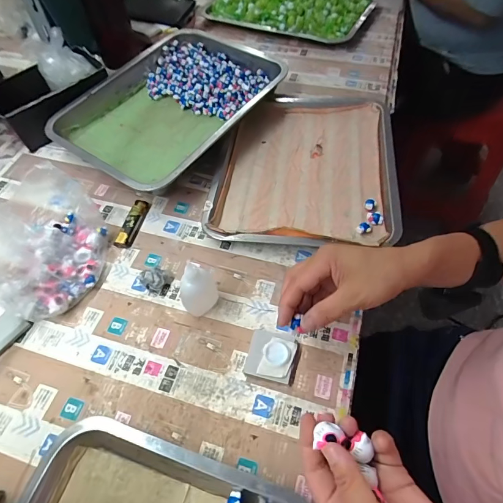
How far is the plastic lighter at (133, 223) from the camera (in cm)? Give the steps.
Endpoints: (143, 200), (120, 248)
Actual size ≈ 7.6 cm
Apparent size = sqrt((143 - 120)^2 + (248 - 200)^2) = 53 px
Focal length ≈ 360 px
Depth = focal length * actual size / apparent size = 360 * 7.6 / 53 = 51.6 cm
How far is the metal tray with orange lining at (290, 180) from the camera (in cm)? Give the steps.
Endpoints: (203, 209), (401, 209)
Actual size ≈ 30.4 cm
Apparent size = 401 - 203 = 198 px
Depth = focal length * actual size / apparent size = 360 * 30.4 / 198 = 55.3 cm
